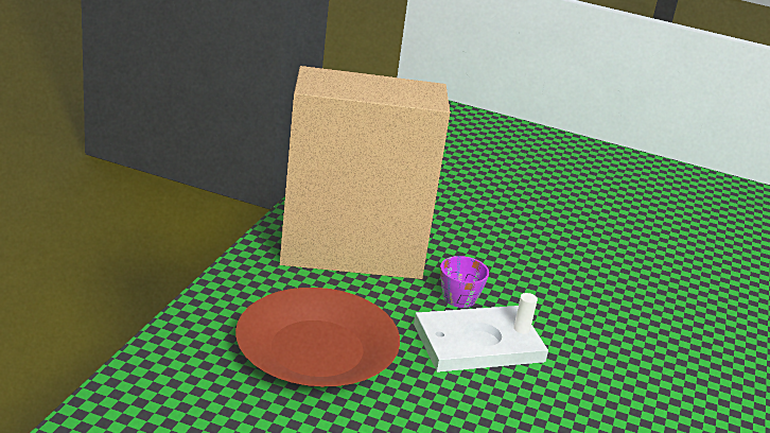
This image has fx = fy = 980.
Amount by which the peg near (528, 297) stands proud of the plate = 4.1 centimeters
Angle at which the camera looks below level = 29 deg
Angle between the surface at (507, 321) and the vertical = 90 deg
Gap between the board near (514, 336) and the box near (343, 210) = 8.6 centimeters
